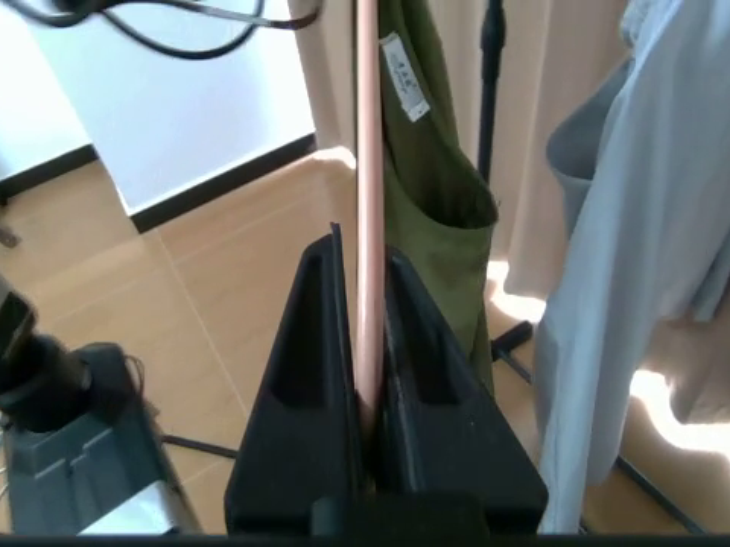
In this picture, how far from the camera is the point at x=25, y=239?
211 centimeters

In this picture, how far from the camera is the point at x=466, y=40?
93 centimeters

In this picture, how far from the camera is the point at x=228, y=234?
183 centimeters

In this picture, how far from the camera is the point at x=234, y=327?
151 centimeters

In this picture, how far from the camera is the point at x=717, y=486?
96 centimeters

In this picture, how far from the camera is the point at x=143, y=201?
203 centimeters

